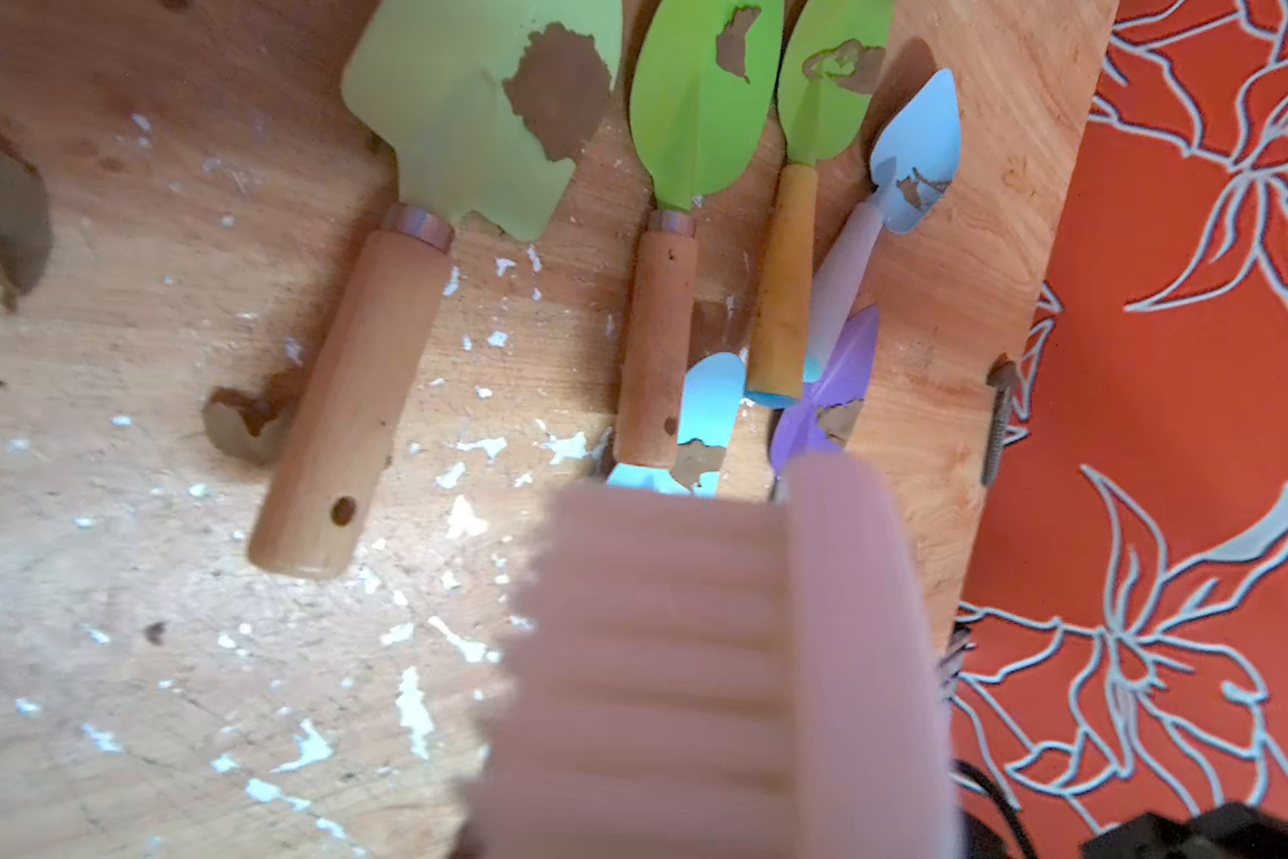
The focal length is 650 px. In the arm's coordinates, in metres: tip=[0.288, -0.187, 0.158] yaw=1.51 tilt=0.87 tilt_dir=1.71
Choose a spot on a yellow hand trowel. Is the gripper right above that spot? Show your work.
Yellow hand trowel: pixel (489, 50)
Spot straight below the gripper: (383, 467)
Offset right in the image ≈ 0.057 m
Offset up in the image ≈ 0.094 m
Image right, in the arm's axes = (cos(yaw), sin(yaw)) = (cos(1.51), sin(1.51)) = (0.061, 0.998)
Image up, in the arm's axes = (-sin(yaw), cos(yaw)) = (-0.998, 0.061)
Move = offset right * image right + offset up * image up = 0.057 * (0.061, 0.998) + 0.094 * (-0.998, 0.061) = (-0.090, 0.063) m
New position = tip + move = (0.288, -0.187) + (-0.090, 0.063) = (0.198, -0.124) m
Length of the move = sqrt((-0.090)^2 + 0.063^2) = 0.110 m
Lined up (within 0.02 m)? 0.110 >= 0.02, so no
